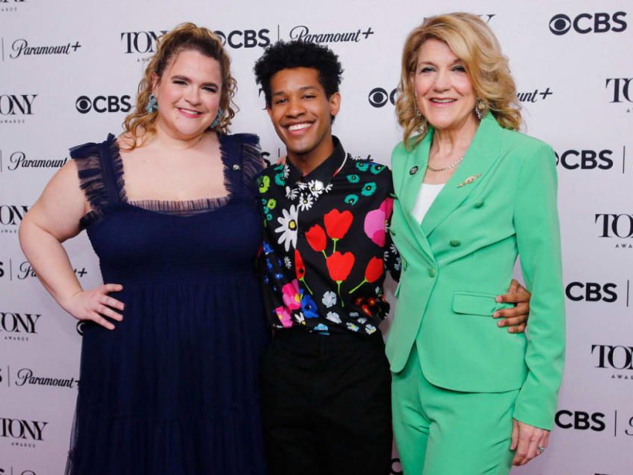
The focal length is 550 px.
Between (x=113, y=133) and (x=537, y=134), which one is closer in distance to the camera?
(x=537, y=134)

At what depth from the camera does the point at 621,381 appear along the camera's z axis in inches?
83.1

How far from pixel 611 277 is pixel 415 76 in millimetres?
1203

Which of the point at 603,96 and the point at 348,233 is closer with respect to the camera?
the point at 348,233

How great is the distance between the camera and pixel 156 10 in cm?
239

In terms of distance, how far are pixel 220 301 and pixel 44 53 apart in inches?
66.1

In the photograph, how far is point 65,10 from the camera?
248 centimetres

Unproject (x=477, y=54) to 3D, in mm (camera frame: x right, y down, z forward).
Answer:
(384, -436, 1314)

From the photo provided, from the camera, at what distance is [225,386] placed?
5.09 ft

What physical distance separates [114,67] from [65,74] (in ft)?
0.79

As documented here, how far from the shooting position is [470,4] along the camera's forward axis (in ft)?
6.89

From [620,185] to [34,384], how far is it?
2684mm

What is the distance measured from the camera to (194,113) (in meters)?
1.64

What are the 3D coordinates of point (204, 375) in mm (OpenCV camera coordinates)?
(-310, 381, 1542)

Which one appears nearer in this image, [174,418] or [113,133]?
[174,418]

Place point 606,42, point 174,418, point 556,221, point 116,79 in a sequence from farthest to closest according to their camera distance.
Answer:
point 116,79, point 606,42, point 174,418, point 556,221

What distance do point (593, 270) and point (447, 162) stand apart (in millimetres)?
1059

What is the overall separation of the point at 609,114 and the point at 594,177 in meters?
0.23

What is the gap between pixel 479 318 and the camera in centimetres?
129

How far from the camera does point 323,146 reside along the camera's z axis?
160 centimetres

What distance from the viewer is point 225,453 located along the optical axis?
154 centimetres

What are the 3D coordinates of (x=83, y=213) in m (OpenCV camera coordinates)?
(-0.67, -0.07, 1.61)

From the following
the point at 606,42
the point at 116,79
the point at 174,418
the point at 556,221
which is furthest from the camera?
the point at 116,79
